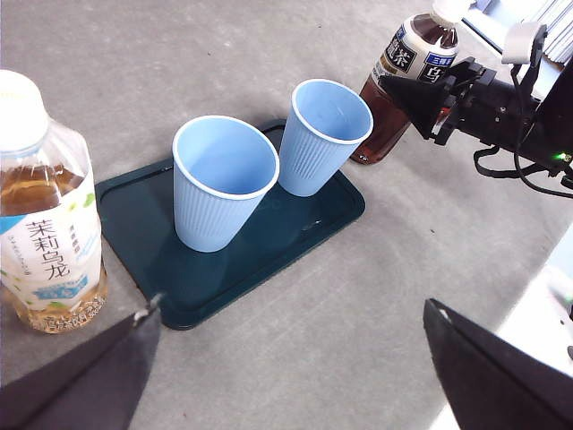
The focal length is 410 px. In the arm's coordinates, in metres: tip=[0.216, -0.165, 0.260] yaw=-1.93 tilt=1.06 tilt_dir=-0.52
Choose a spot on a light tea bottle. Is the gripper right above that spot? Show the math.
Light tea bottle: at (40, 216)
Where the gripper would land: below the picture
Error right in the picture ≈ -0.105 m
Error up in the picture ≈ 0.067 m
Picture right, in the arm's axes = (cos(yaw), sin(yaw)) = (cos(-1.93), sin(-1.93)) = (-0.352, -0.936)
Picture up, in the arm's axes = (-sin(yaw), cos(yaw)) = (0.936, -0.352)
Move = error right × picture right + error up × picture up = -0.105 × (-0.352, -0.936) + 0.067 × (0.936, -0.352) = (0.100, 0.075) m
Target = tip + move = (0.216, -0.165) + (0.100, 0.075) = (0.316, -0.090) m
Distance to move = √(0.100² + 0.075²) = 0.125 m
Lined up (within 0.02 m)? 0.125 ≥ 0.02, so no
